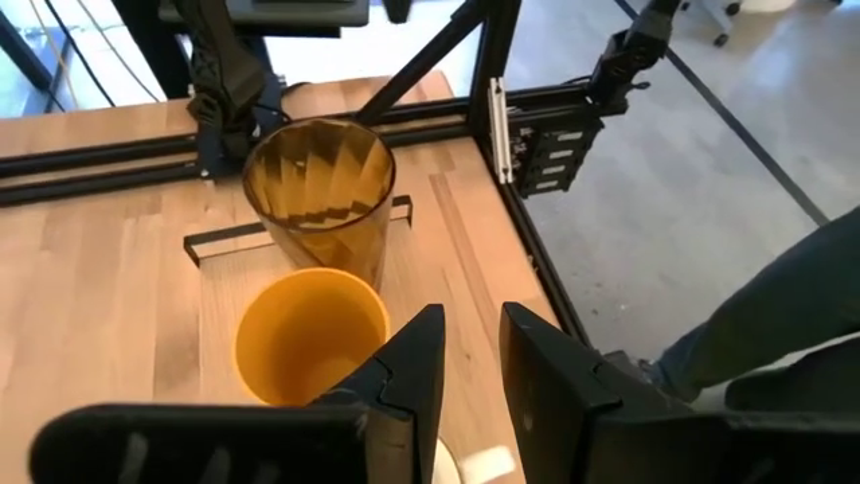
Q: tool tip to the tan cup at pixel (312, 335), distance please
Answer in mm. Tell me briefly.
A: Estimated at 213 millimeters.
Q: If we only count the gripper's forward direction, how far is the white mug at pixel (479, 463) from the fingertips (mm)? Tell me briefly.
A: Estimated 253 millimeters.
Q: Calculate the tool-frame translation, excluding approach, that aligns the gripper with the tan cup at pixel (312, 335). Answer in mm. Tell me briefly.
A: Move 94 millimeters left and 103 millimeters down.
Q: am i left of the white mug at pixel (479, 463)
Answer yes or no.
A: yes
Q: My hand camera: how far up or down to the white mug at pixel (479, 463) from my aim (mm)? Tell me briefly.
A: A correction of 313 millimeters down.
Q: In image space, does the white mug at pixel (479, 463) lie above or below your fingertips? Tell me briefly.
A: In the picture, the white mug at pixel (479, 463) is below the fingertips.
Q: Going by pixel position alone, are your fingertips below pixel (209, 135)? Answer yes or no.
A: Yes.
